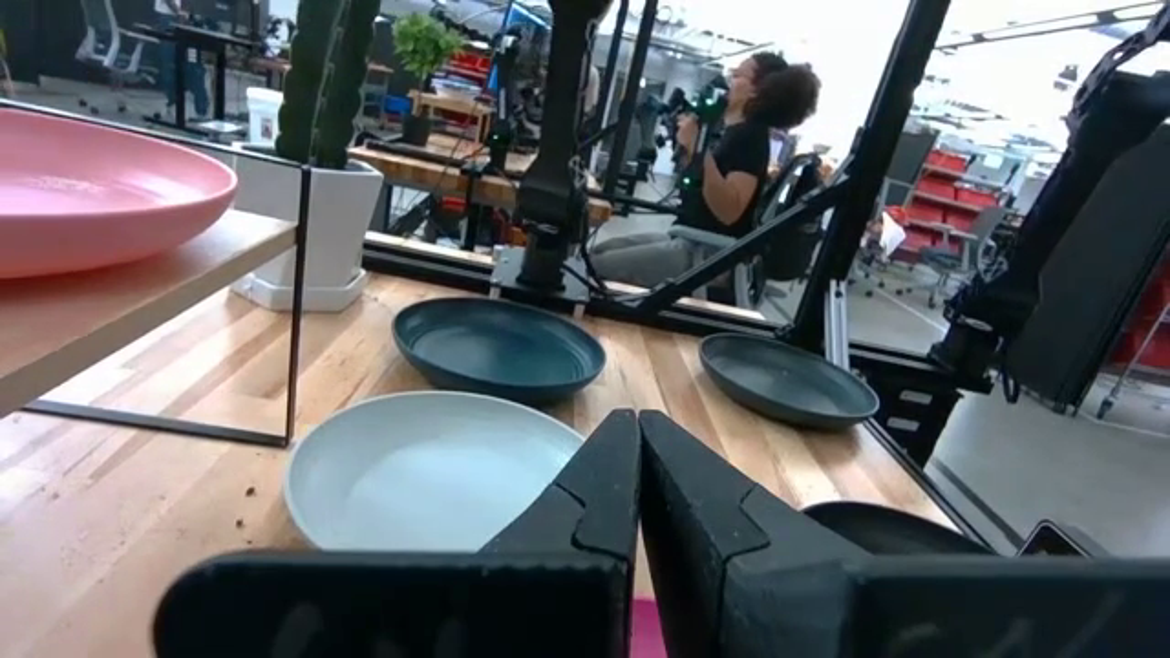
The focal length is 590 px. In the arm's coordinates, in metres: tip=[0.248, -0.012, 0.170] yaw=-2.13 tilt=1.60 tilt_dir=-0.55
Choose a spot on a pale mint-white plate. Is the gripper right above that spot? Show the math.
Pale mint-white plate: at (425, 466)
Where the gripper would land: below the picture
Error right in the picture: about -0.089 m
Error up in the picture: about 0.259 m
Picture right, in the arm's axes = (cos(yaw), sin(yaw)) = (cos(-2.13), sin(-2.13)) = (-0.531, -0.848)
Picture up, in the arm's axes = (-sin(yaw), cos(yaw)) = (0.848, -0.531)
Move = error right * picture right + error up * picture up = -0.089 * (-0.531, -0.848) + 0.259 * (0.848, -0.531) = (0.267, -0.062) m
New position = tip + move = (0.248, -0.012) + (0.267, -0.062) = (0.515, -0.074) m
Distance to move = sqrt(0.267^2 + (-0.062)^2) = 0.274 m
Lined up (within 0.02 m)? 0.274 >= 0.02, so no
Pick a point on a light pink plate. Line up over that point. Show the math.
Light pink plate: at (119, 218)
Where the gripper would land: below the picture
Error right in the picture: about -0.166 m
Error up in the picture: about 0.094 m
Picture right, in the arm's axes = (cos(yaw), sin(yaw)) = (cos(-2.13), sin(-2.13)) = (-0.531, -0.848)
Picture up, in the arm's axes = (-sin(yaw), cos(yaw)) = (0.848, -0.531)
Move = error right * picture right + error up * picture up = -0.166 * (-0.531, -0.848) + 0.094 * (0.848, -0.531) = (0.168, 0.091) m
New position = tip + move = (0.248, -0.012) + (0.168, 0.091) = (0.416, 0.079) m
Distance to move = sqrt(0.168^2 + 0.091^2) = 0.191 m
Lined up before moving (within 0.02 m)? 0.191 >= 0.02, so no
